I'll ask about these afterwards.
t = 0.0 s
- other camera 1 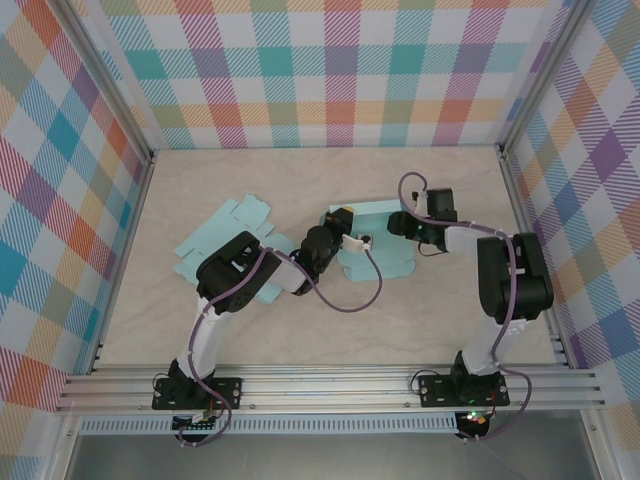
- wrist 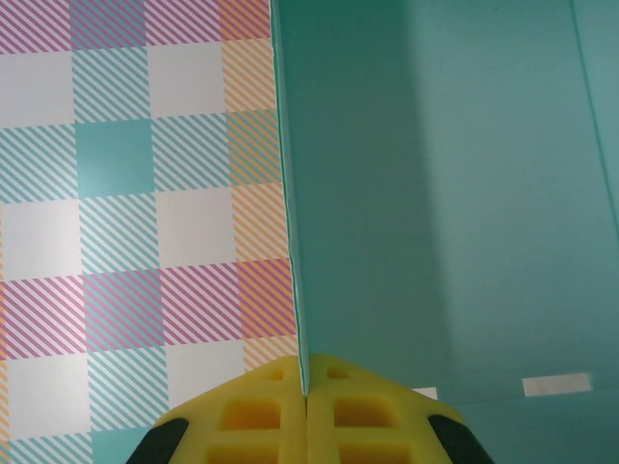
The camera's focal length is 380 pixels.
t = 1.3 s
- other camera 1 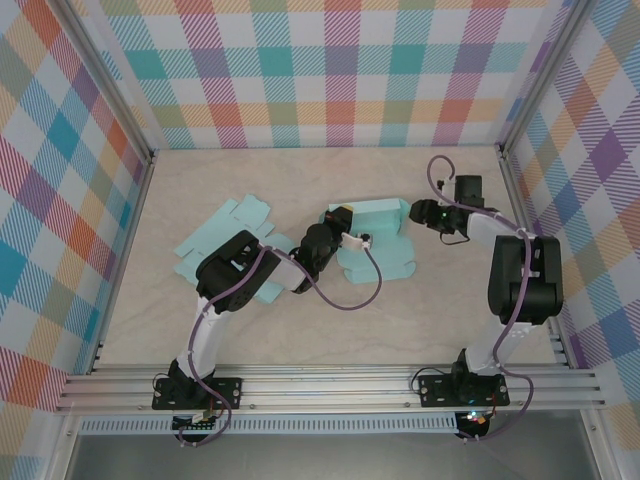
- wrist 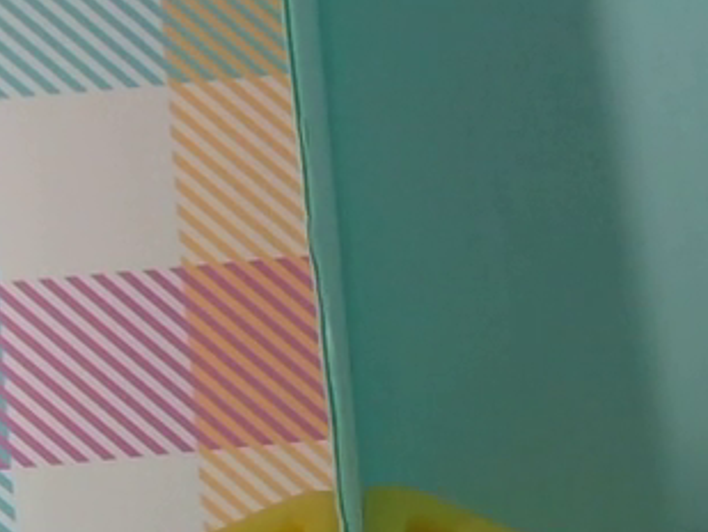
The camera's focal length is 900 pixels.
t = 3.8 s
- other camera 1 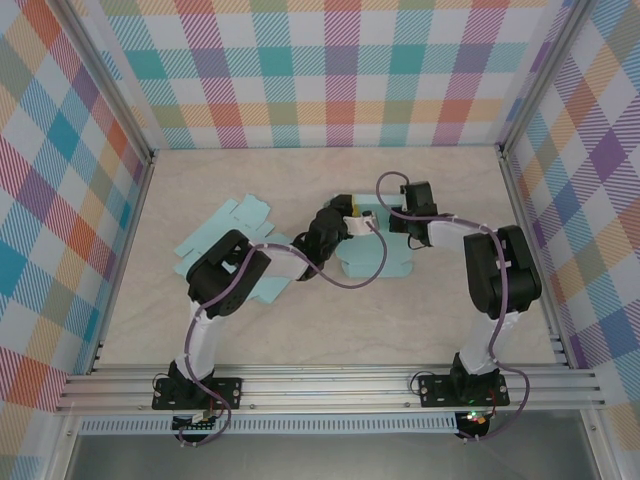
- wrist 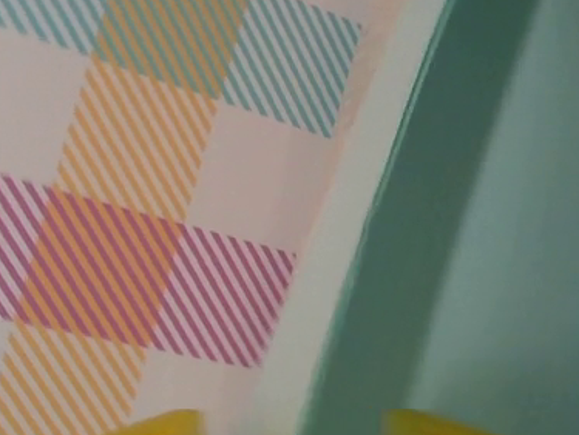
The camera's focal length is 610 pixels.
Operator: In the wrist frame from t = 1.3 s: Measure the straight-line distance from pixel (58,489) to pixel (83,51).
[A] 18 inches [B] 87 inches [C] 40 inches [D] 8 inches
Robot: D
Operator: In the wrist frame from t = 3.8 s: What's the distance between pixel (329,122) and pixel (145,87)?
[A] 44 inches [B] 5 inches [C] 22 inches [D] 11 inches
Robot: B
